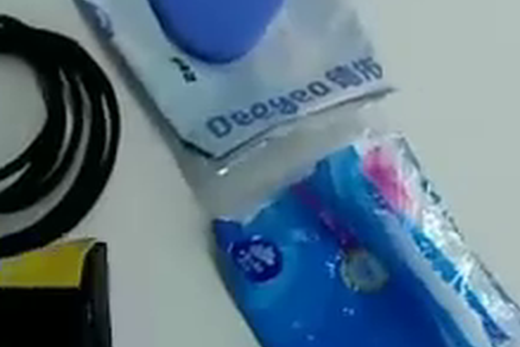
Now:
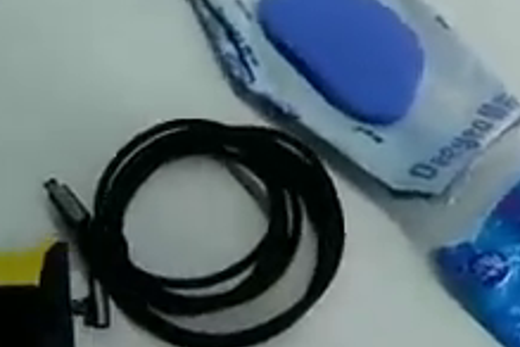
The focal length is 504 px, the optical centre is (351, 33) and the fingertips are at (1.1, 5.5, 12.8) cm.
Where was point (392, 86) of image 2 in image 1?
[236, 22]
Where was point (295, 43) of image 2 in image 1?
out of view
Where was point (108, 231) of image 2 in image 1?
out of view
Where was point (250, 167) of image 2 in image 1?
[46, 76]
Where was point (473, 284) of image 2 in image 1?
[237, 271]
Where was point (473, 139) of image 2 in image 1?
[296, 102]
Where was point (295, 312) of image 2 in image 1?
[41, 234]
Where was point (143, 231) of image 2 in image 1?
out of view
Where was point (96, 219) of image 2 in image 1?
out of view
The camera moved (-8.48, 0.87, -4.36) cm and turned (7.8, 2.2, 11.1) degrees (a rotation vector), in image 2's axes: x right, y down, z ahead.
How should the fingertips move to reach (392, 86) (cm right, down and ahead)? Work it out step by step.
In image 1: (236, 22)
Lens distortion: small
Corrected for the turn = (236, 22) rotated by (-7.8, -2.2, -11.1) degrees = (221, 115)
Parallax in x = 221 − 392 = -171 px
Pixels from centre = 221 − 351 = -130 px
Depth = (focal length × move right − pixels from centre × move ahead) ÷ parallax = (504 × (-8.48) − (-130) × (-4.36)) ÷ (-171) = (-4273.92 − 566.8) ÷ (-171) = -4840.72 ÷ (-171) = 28.3 cm
Right of the camera = (x − centre x) × depth ÷ focal length = (392 − 351) × 28.3 ÷ 504 = 2.3 cm
Down from the camera = (y − centre y) × depth ÷ focal length = (86 − 33) × 28.3 ÷ 504 = 3.0 cm
Offset = (right, down, depth) − fingertips = (2.3, 3.0, 28.3) − (1.1, 5.5, 12.8) = (1.2, -2.5, 15.5) cm
Is that point where the fingertips would close? no
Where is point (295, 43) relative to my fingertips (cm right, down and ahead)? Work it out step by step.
In image 1: out of view, so can't triangulate
Depth by eye ≈ 28.3 cm
Right of the camera = (x − centre x) × depth ÷ focal length = (295 − 351) × 28.3 ÷ 504 = -3.1 cm
Down from the camera = (y − centre y) × depth ÷ focal length = (43 − 33) × 28.3 ÷ 504 = 0.6 cm
Offset = (right, down, depth) − fingertips = (-3.1, 0.6, 28.3) − (1.1, 5.5, 12.8) = (-4.2, -4.9, 15.5) cm
Is that point where the fingertips would close? no
